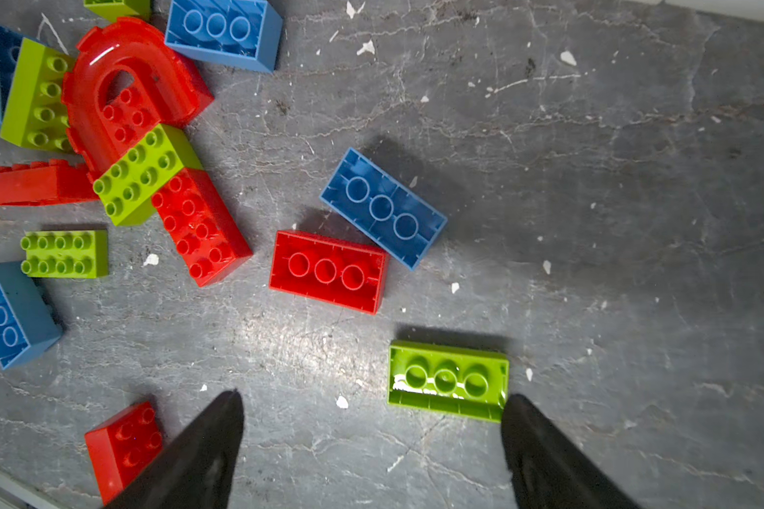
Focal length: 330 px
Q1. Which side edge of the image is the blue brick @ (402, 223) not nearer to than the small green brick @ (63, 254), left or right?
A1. Left.

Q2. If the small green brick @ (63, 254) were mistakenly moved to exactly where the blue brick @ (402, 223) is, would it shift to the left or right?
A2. Right.

